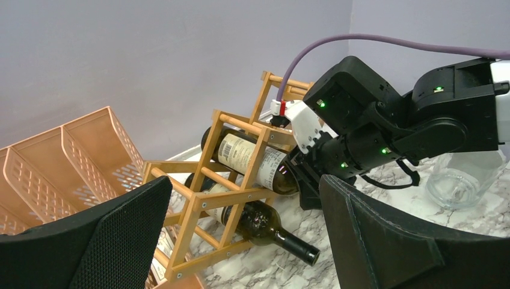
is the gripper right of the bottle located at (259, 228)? No.
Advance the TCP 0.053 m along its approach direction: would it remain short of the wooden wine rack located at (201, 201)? Yes.
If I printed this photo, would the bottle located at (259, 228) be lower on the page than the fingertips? Yes.
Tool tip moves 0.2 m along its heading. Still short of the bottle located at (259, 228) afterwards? No.
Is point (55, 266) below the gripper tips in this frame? Yes.
